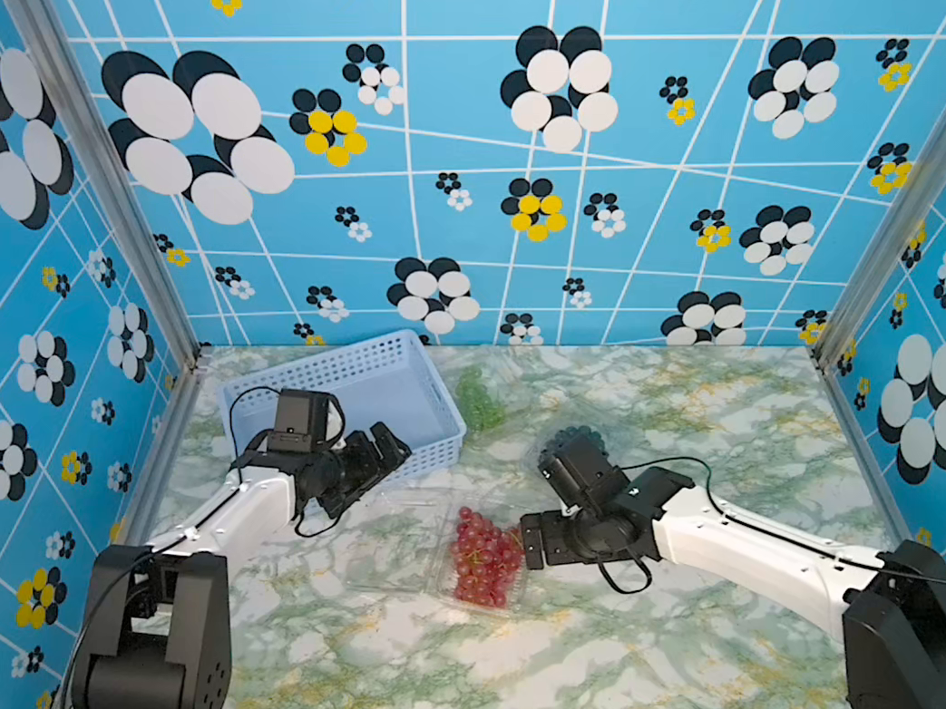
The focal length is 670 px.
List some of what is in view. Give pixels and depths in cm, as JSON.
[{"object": "green grape bunch", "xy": [477, 404], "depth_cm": 112.6}]
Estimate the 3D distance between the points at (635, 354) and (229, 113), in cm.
77.2
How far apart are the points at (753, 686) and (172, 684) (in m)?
0.71
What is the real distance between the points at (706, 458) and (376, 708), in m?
0.63
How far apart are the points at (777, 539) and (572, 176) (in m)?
0.66
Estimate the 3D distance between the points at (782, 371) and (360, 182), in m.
0.80
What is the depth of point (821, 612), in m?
0.49
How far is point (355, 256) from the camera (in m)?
1.09
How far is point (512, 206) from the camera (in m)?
1.05
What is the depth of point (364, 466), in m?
0.84
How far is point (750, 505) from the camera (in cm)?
102.3
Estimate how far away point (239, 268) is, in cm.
113.6
